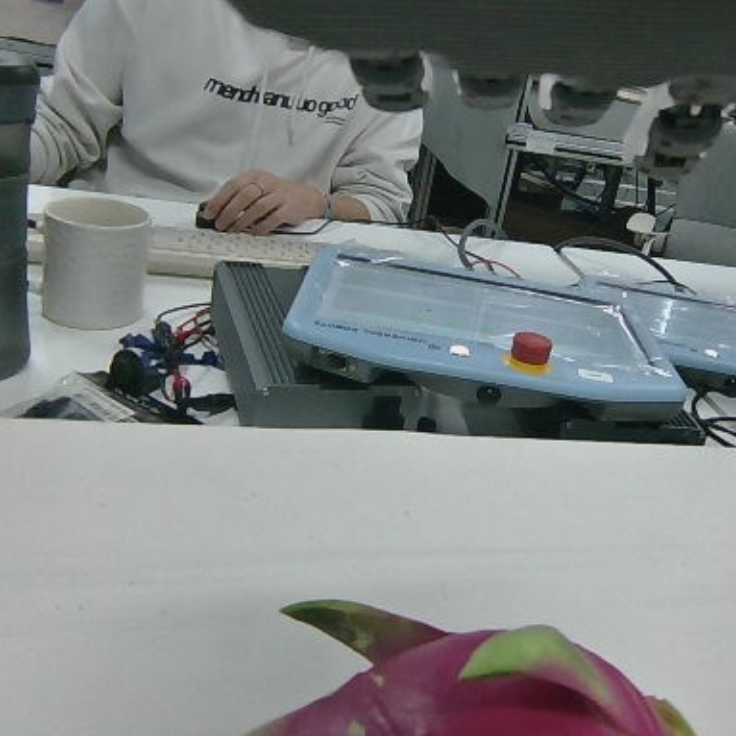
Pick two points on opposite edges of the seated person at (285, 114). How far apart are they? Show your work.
Physical size: about 55.1 cm
Edges: (55, 55), (415, 147)
Size in the image = sqrt((415 - 55)^2 + (147 - 55)^2) = 372 px
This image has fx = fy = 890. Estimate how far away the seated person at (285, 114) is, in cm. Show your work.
Distance from the camera = focal length * physical size / size in the image = 890 * 55.1 / 372 = 131.8 cm
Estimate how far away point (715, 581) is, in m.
0.466
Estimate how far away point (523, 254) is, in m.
1.215
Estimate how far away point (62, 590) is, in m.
0.363
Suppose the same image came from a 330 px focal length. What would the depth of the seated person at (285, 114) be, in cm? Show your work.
Distance from the camera = focal length * physical size / size in the image = 330 * 55.1 / 372 = 48.9 cm
